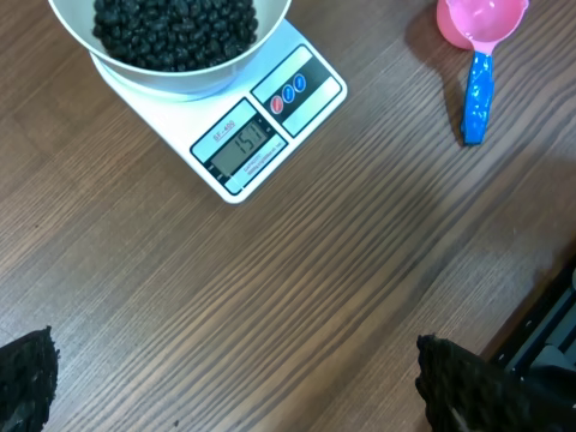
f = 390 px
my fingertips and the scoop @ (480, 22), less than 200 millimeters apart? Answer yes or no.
No
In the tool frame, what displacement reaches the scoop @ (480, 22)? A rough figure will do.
It's 22 centimeters right, 8 centimeters up and 33 centimeters forward.
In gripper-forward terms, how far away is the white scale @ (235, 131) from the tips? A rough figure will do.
About 25 centimeters, forward only.
